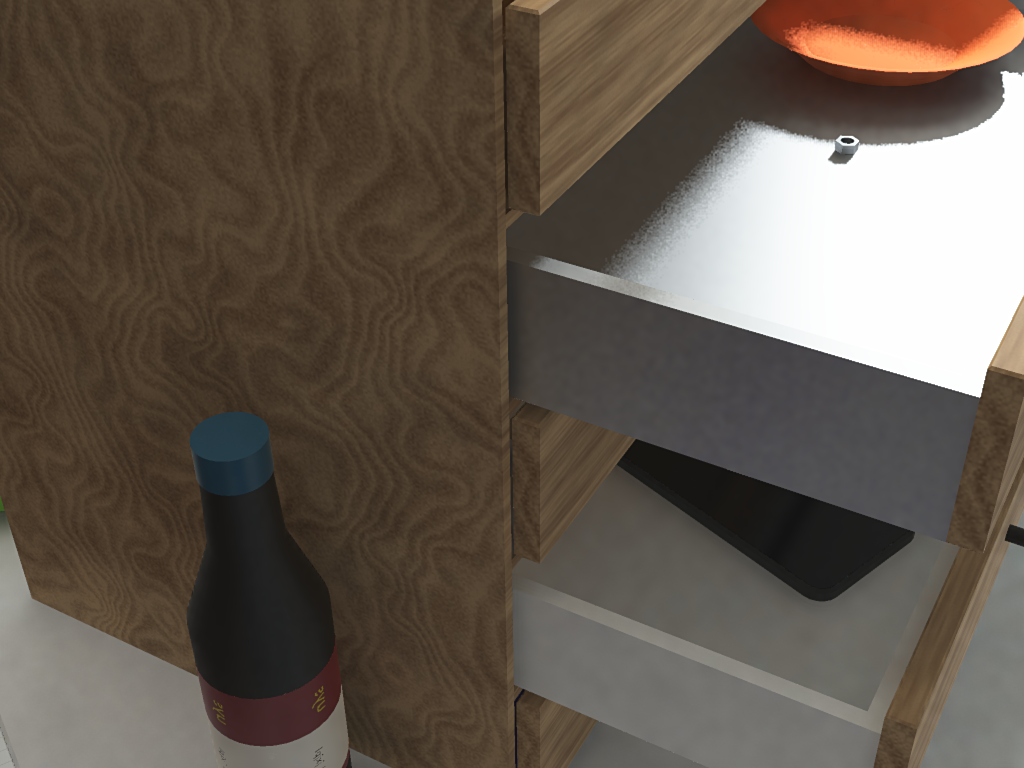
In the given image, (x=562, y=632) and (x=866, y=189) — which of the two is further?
(x=866, y=189)

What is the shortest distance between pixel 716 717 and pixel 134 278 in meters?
0.298

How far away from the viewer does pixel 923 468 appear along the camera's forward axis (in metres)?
0.454

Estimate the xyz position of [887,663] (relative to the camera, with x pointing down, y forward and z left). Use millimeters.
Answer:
(124, 632, -167)

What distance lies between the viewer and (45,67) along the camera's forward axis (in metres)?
0.544

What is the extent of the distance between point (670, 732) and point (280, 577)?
17.4 cm

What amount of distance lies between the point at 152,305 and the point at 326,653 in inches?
6.42

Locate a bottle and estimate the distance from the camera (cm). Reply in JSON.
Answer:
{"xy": [260, 614], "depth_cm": 56.8}

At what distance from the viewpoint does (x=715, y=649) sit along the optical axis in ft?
2.097

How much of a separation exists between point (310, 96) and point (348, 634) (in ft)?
0.894

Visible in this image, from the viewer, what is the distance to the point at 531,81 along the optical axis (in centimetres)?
44.5

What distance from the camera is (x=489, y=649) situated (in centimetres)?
60.5

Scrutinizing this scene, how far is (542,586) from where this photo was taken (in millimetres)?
593

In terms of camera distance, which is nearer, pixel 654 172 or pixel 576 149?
pixel 576 149

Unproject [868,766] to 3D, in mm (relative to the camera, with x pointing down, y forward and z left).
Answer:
(146, 543, -136)

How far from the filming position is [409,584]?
0.608 metres

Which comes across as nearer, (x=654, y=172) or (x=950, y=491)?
(x=950, y=491)

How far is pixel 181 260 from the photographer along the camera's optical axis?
56.6 centimetres
